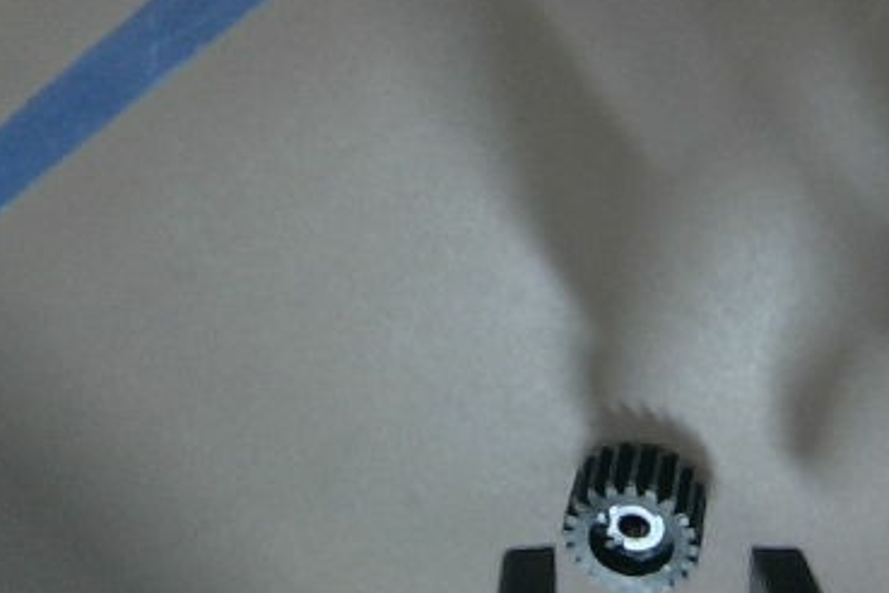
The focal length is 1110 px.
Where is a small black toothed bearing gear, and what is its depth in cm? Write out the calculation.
Position in the image: (637, 502)
Endpoints: (616, 590), (657, 446)
Size in pixels = √((657 − 616)² + (590 − 446)²) = 150 px
Actual size ≈ 2.3 cm
Depth = focal length × actual size / size in pixels = 1110 × 2.3 / 150 = 17.0 cm
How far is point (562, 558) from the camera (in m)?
0.186
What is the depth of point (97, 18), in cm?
16.3
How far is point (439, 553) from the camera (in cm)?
19.0
